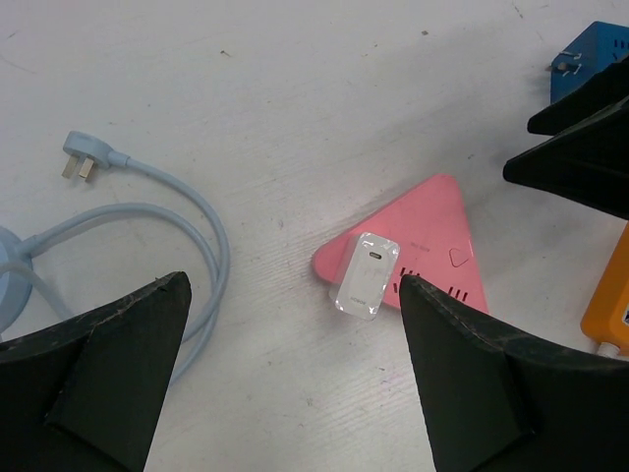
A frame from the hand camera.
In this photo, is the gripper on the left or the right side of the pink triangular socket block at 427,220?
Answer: Left.
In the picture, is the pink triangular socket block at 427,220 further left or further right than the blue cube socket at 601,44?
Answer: Left.
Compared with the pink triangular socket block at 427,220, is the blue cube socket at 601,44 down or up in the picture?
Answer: Up.
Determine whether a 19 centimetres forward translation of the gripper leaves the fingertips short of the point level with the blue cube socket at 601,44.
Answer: Yes.
